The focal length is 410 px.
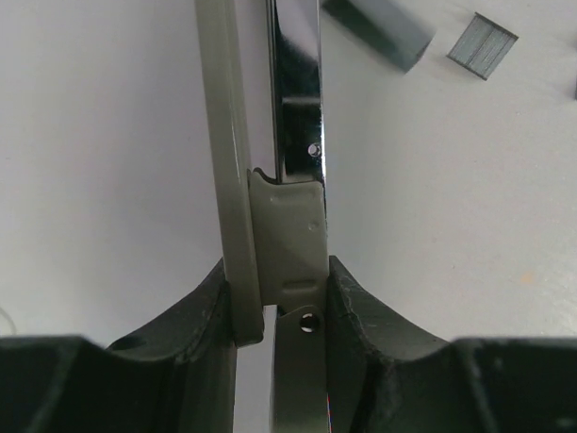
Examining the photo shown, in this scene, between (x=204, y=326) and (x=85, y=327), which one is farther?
(x=85, y=327)

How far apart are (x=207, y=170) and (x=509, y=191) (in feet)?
0.368

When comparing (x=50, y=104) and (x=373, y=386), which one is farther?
(x=50, y=104)

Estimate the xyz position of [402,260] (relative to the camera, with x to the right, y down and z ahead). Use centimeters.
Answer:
(4.0, 1.6, 14.4)

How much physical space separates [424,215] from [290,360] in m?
0.064

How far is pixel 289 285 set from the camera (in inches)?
4.71

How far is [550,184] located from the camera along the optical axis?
0.116 m

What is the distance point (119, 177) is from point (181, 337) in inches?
5.57

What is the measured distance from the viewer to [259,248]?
0.118m

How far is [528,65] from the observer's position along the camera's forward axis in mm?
109

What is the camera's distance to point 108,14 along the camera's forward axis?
16.8 centimetres

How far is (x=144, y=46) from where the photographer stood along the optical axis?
0.165m

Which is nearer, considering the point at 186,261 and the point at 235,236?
the point at 235,236

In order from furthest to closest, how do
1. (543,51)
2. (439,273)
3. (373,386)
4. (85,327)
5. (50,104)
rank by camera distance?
1. (85,327)
2. (50,104)
3. (439,273)
4. (543,51)
5. (373,386)

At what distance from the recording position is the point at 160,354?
0.208 feet

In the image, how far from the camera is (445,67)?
118 millimetres

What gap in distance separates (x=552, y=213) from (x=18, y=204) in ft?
0.896

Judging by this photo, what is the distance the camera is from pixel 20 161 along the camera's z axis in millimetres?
231

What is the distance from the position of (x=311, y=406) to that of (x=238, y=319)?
3.8cm

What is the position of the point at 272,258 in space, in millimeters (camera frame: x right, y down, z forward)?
(-5, 12, 118)

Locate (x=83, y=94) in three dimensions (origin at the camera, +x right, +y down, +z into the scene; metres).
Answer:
(-0.096, -0.057, 0.189)

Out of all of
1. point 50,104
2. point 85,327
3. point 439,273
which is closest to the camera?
point 439,273

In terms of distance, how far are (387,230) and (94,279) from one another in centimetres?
17.6
